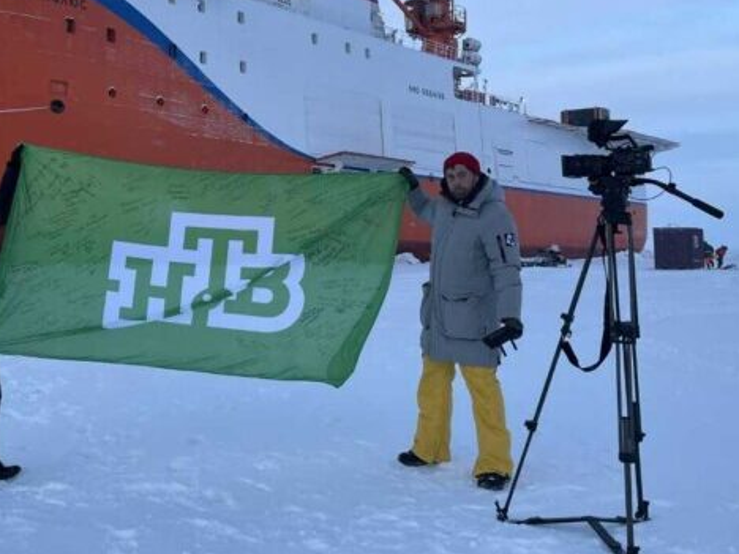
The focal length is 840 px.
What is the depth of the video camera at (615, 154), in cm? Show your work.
Opposite edges: (561, 156), (651, 156)
Actual size ≈ 37.1 cm
Size in pixels = 651 - 561 = 90 px
Distance from the camera = focal length · actual size / size in pixels = 840 · 37.1 / 90 = 346.3 cm
